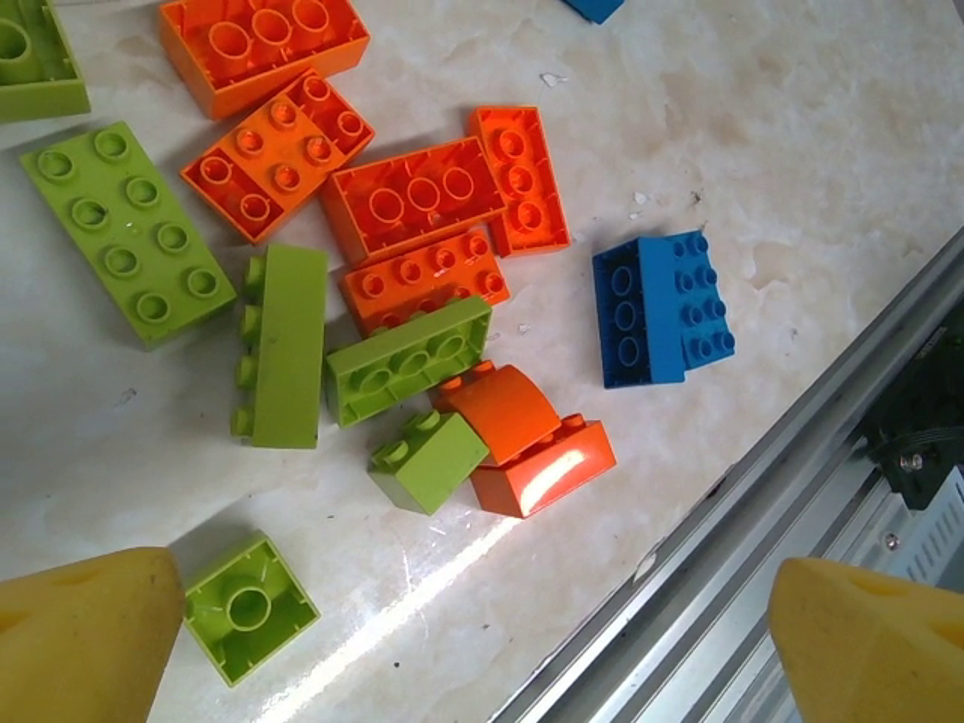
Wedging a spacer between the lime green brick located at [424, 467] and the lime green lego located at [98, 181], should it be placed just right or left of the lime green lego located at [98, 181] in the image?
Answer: right
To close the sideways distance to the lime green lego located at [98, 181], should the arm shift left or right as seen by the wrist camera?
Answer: left
